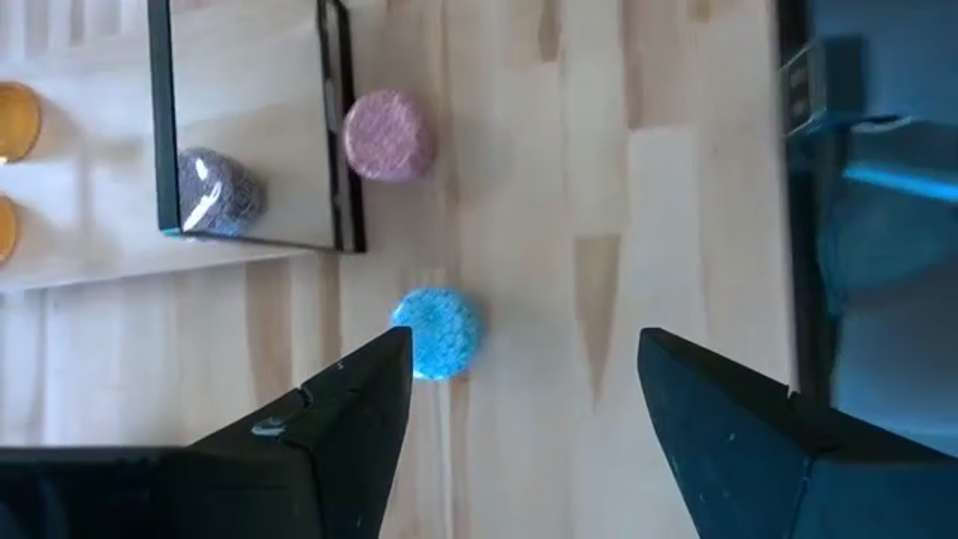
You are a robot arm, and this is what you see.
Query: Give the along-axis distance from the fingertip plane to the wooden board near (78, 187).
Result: 267 mm.
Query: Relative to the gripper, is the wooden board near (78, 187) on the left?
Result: Yes.
